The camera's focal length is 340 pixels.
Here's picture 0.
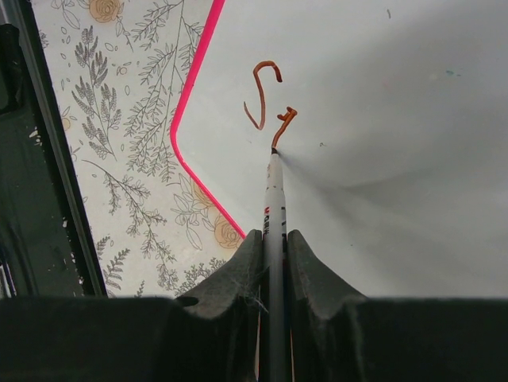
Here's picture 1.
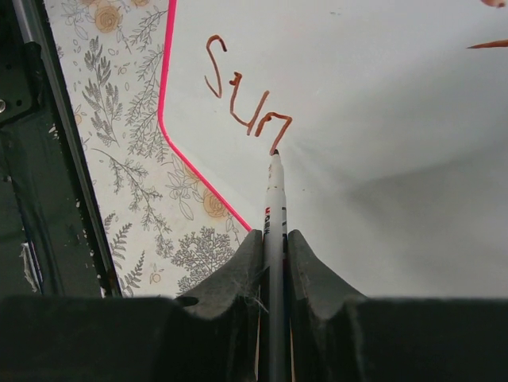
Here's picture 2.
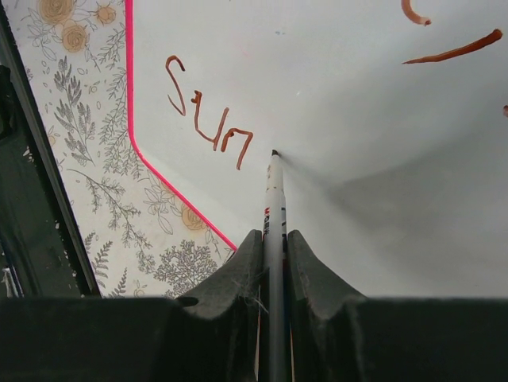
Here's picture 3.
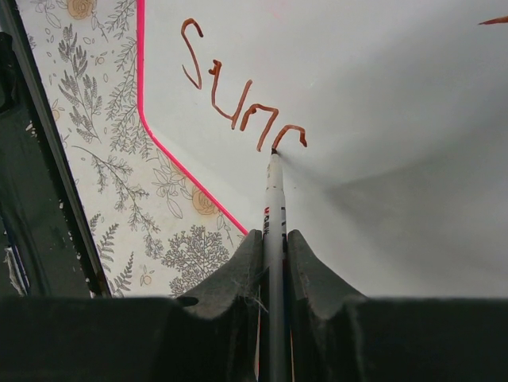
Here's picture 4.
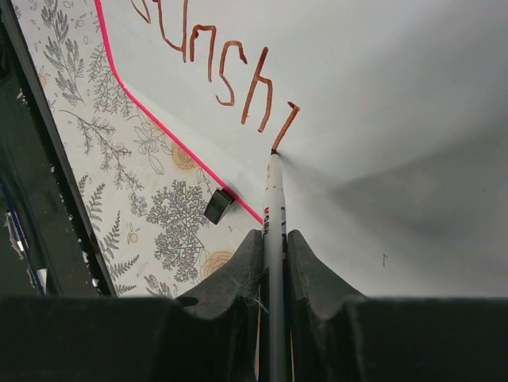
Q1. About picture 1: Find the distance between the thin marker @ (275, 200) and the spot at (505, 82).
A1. That's roughly 95 mm.

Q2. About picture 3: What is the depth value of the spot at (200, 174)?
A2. 262 mm.

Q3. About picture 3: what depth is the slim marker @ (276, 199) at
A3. Approximately 154 mm.

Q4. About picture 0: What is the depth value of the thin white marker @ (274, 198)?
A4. Close to 154 mm.

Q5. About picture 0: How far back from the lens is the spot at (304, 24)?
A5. Roughly 137 mm from the viewpoint.

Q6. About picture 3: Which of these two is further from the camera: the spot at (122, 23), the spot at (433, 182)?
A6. The spot at (122, 23), it's more distant.

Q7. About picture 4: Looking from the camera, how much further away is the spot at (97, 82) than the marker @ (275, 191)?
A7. About 159 mm further away.

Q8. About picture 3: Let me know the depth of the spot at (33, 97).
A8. I'd say 334 mm.

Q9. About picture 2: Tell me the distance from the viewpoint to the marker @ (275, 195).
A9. About 157 mm.

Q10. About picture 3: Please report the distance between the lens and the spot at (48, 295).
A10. It's 330 mm away.

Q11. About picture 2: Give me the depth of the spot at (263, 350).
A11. Maybe 89 mm.

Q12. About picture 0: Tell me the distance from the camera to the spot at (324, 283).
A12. Roughly 87 mm.

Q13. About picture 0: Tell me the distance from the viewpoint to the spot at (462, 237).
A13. Approximately 139 mm.

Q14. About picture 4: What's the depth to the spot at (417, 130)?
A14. Approximately 124 mm.

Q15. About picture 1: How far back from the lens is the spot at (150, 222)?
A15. Close to 326 mm.

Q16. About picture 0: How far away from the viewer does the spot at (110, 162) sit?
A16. Its depth is about 293 mm.

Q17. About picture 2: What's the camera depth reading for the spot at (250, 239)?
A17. Roughly 128 mm from the viewpoint.

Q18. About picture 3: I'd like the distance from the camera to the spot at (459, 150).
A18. 136 mm.

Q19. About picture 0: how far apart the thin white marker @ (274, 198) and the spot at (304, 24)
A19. Straight line: 73 mm.

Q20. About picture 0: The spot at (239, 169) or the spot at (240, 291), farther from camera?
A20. Farther: the spot at (239, 169)

